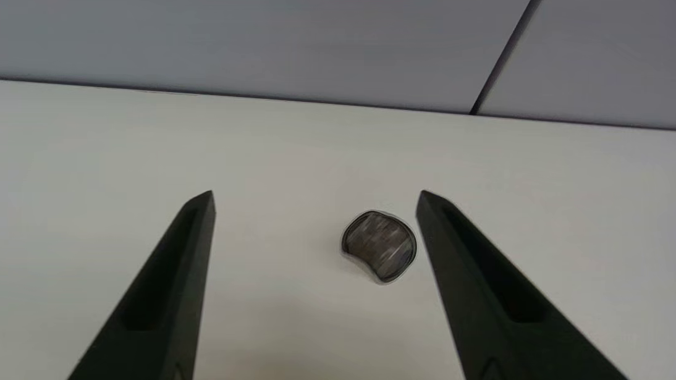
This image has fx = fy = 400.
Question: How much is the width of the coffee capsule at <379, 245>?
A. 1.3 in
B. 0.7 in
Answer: A.

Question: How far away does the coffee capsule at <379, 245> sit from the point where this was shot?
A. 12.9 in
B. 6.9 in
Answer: B.

